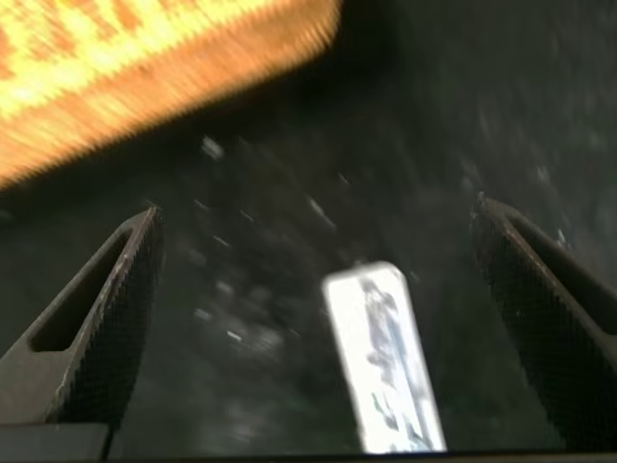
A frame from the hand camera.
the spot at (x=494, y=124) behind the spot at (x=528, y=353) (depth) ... 11.8 cm
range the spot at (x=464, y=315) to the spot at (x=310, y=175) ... 10.4 cm
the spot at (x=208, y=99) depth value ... 19.4 cm
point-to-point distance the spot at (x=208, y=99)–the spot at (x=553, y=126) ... 17.2 cm
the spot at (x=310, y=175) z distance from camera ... 20.1 cm
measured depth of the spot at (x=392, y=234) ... 20.6 cm
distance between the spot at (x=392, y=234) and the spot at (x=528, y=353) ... 11.5 cm
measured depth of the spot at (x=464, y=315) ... 21.2 cm
